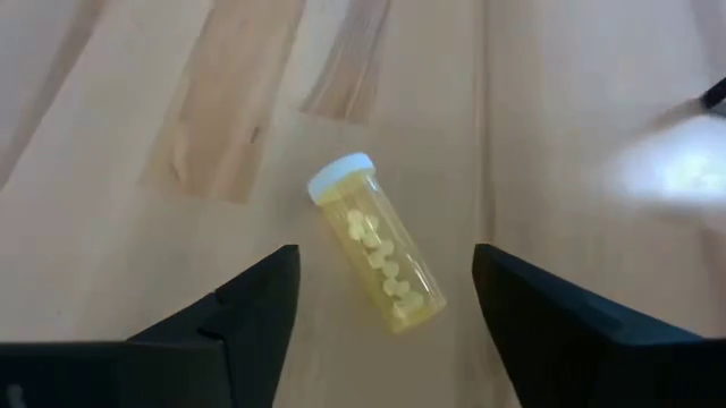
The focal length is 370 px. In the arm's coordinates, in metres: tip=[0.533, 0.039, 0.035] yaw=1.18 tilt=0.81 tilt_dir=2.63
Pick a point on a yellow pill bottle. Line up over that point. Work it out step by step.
Yellow pill bottle: pixel (344, 188)
Where the gripper would land: (379, 282)
Error right in the image ~ -0.014 m
Error up in the image ~ 0.032 m
Image right, in the arm's axes = (cos(yaw), sin(yaw)) = (cos(1.18), sin(1.18)) = (0.381, 0.925)
Image up, in the arm's axes = (-sin(yaw), cos(yaw)) = (-0.925, 0.381)
Move = error right * image right + error up * image up = -0.014 * (0.381, 0.925) + 0.032 * (-0.925, 0.381) = (-0.035, -0.001) m
Goal = tip + move = (0.533, 0.039) + (-0.035, -0.001) = (0.498, 0.038) m
Distance to move = sqrt((-0.035)**2 + (-0.001)**2) = 0.035 m
Lined up to begin with (within 0.02 m)? 0.035 >= 0.02, so no
